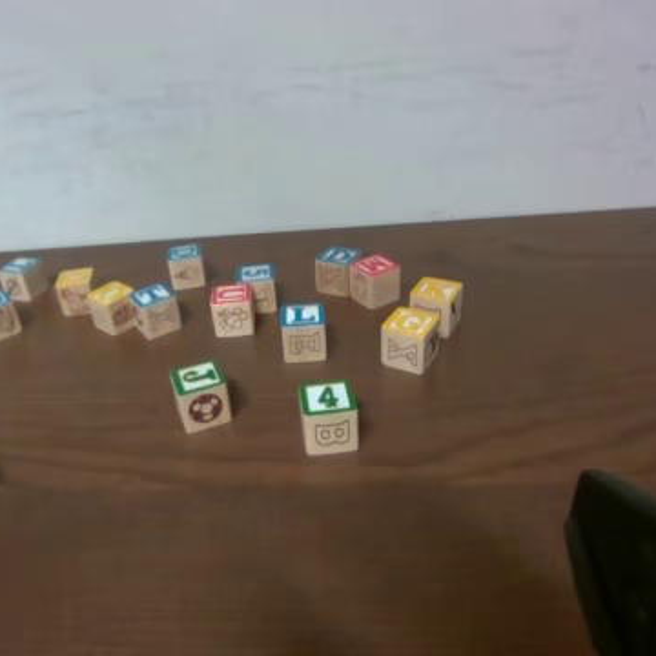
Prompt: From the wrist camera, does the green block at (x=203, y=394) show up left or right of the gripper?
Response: Left.

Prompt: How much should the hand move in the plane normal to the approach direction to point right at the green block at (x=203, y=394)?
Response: Left by 1.2 in / down by 4.6 in.

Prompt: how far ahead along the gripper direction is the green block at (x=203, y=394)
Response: 9.3 in.

